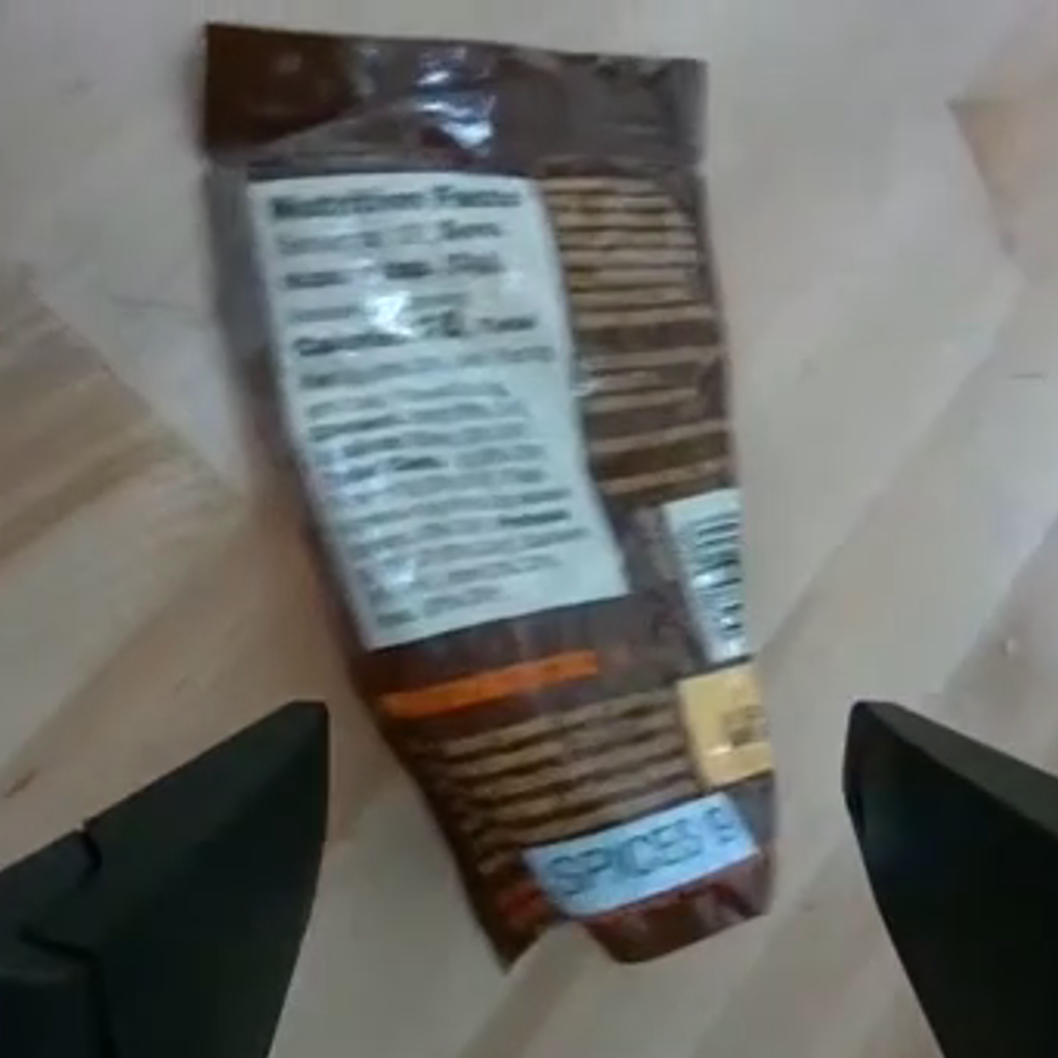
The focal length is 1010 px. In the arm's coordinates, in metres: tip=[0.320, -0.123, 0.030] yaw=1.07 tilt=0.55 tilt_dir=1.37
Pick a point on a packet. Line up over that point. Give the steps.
Packet: at (499, 493)
Spot straight below the gripper: (505, 689)
Error right in the image ≈ 0.006 m
Error up in the image ≈ 0.024 m
Image right, in the arm's axes = (cos(yaw), sin(yaw)) = (cos(1.07), sin(1.07)) = (0.480, 0.877)
Image up, in the arm's axes = (-sin(yaw), cos(yaw)) = (-0.877, 0.480)
Move = error right × image right + error up × image up = 0.006 × (0.480, 0.877) + 0.024 × (-0.877, 0.480) = (-0.018, 0.017) m
Target = tip + move = (0.320, -0.123) + (-0.018, 0.017) = (0.302, -0.106) m
Distance to move = √((-0.018)² + 0.017²) = 0.025 m
Lined up before the move (within 0.02 m)? 0.025 ≥ 0.02, so no
